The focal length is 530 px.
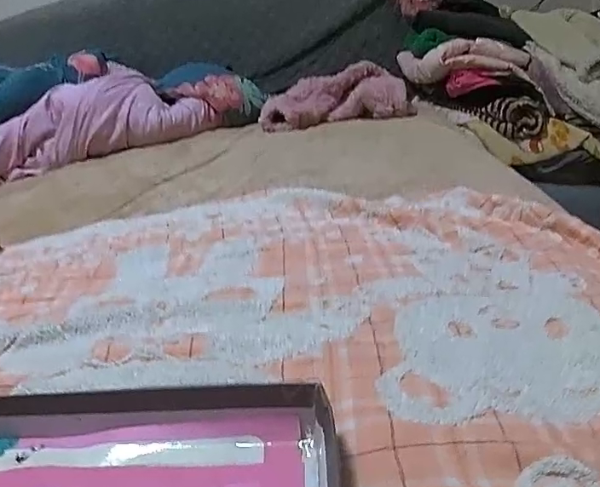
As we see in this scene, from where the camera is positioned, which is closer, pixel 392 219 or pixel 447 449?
pixel 447 449

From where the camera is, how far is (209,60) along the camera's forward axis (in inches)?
75.80

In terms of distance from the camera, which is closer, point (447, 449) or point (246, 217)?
point (447, 449)

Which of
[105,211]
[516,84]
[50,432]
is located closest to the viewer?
[50,432]

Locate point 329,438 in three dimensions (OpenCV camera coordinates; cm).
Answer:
(1.9, 10.7, 27.7)

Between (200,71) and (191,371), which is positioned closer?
(191,371)

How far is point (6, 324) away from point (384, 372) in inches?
15.64

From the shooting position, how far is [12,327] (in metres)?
0.489

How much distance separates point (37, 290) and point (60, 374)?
209 mm

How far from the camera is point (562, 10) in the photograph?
5.416 ft

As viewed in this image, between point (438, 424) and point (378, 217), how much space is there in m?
0.400

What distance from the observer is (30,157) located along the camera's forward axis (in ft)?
4.565

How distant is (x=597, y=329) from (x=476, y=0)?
1.723 metres

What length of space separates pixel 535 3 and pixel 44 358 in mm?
2233

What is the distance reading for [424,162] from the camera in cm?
96.1

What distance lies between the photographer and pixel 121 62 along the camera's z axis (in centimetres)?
191.0

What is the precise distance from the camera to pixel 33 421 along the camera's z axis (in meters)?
0.323

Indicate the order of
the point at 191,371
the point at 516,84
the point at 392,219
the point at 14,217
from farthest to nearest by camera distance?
1. the point at 516,84
2. the point at 14,217
3. the point at 392,219
4. the point at 191,371

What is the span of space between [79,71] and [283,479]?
175.1cm

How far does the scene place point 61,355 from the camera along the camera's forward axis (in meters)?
0.433

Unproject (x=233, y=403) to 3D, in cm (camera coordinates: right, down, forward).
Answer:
(-4.2, 10.2, 32.1)

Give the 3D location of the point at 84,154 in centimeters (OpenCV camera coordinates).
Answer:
(-59.6, -27.8, 140.4)

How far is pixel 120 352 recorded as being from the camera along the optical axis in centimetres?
42.9
